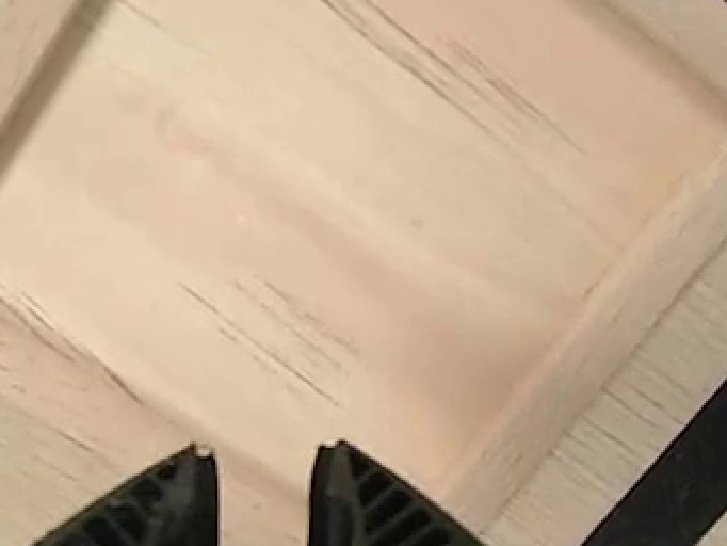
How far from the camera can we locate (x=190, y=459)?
125mm

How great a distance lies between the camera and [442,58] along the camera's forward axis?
16.9 centimetres

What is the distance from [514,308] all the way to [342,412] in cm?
3.7

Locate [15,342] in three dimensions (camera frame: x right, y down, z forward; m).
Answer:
(-0.062, 0.012, 0.168)

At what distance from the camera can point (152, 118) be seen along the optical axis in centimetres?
16.6

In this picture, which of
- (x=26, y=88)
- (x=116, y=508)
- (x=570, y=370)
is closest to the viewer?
(x=116, y=508)

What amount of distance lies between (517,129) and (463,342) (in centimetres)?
3.9

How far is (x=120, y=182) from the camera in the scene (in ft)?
0.550

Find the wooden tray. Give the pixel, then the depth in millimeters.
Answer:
(18,56), 156 millimeters

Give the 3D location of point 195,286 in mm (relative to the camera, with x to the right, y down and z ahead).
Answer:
(-30, 2, 173)

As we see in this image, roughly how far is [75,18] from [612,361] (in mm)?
112

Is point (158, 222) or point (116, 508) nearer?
point (116, 508)

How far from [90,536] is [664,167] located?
4.68 inches

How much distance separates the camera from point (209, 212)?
0.170m

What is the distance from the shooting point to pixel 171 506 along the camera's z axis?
0.114 metres

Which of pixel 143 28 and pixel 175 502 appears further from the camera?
pixel 143 28

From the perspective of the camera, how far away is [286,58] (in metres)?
0.166

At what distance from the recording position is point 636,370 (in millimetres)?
186
